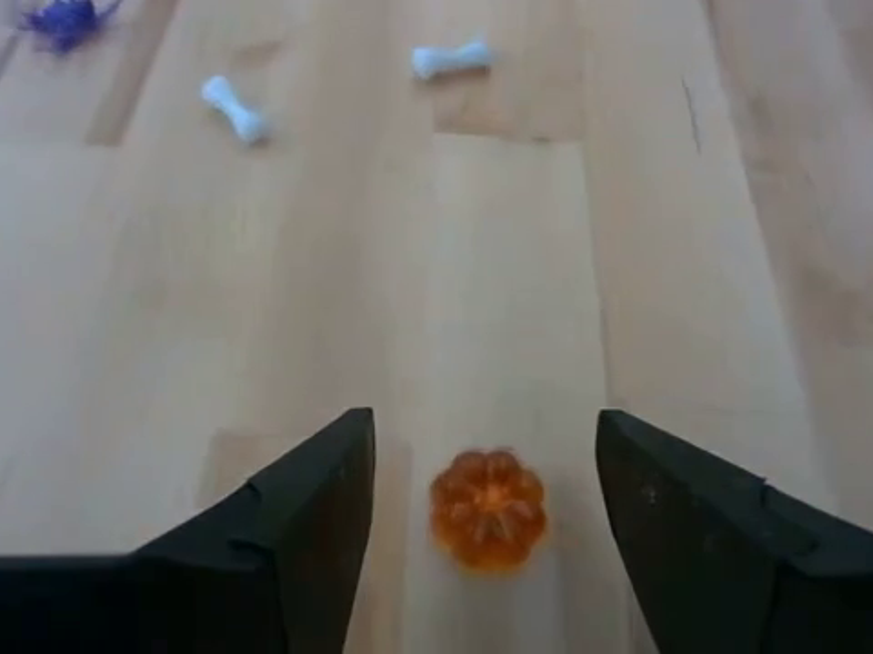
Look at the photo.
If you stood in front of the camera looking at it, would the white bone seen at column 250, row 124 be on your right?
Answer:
yes
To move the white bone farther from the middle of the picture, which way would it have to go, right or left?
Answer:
left
